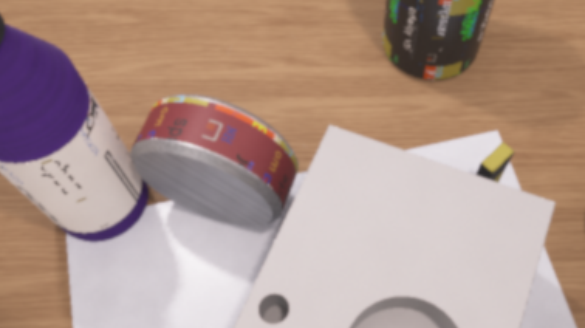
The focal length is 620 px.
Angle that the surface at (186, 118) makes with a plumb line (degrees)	79
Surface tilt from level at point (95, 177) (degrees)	90
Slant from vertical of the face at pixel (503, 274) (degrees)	90
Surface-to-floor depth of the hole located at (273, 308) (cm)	1.9
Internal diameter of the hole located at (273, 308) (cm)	1.4
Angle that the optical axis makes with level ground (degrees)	61
